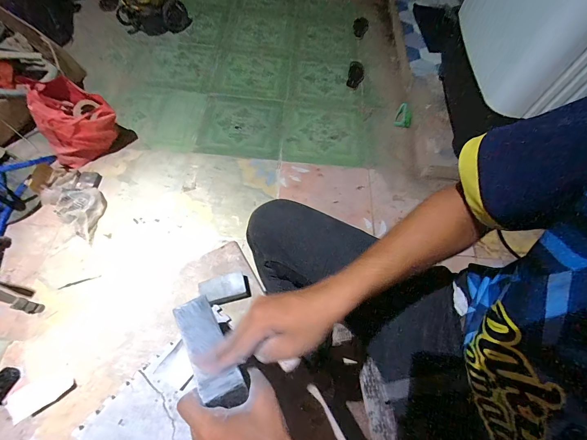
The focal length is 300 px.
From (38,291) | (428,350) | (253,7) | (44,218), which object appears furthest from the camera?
(253,7)

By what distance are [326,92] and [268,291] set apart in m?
1.20

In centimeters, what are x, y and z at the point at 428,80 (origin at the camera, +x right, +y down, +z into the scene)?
(68.1, -70.1, 149.1)

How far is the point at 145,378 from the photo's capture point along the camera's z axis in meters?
0.54

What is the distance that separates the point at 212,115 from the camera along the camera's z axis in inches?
54.31

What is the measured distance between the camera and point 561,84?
34.14 inches

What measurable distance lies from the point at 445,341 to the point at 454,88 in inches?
45.89

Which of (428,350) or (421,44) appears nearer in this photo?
(428,350)

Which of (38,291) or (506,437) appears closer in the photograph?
(506,437)

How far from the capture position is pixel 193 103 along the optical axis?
137.9 centimetres

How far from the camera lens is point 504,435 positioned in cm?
31.3

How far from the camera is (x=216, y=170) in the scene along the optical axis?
1272mm

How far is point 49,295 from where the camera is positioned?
991 millimetres

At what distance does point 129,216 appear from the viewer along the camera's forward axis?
113.9 centimetres

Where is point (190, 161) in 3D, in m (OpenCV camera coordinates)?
(-0.452, -0.255, 1.300)

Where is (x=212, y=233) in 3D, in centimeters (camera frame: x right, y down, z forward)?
(-31.2, 5.1, 114.3)

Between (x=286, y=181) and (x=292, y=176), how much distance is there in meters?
0.04

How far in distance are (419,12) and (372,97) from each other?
73.1cm

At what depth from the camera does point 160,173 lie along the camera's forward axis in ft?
4.07

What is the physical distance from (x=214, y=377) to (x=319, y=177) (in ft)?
3.50

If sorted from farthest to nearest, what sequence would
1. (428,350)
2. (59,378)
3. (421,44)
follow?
(421,44), (59,378), (428,350)

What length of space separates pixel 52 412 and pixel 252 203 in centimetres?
83.9

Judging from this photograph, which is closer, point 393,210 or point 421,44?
point 393,210
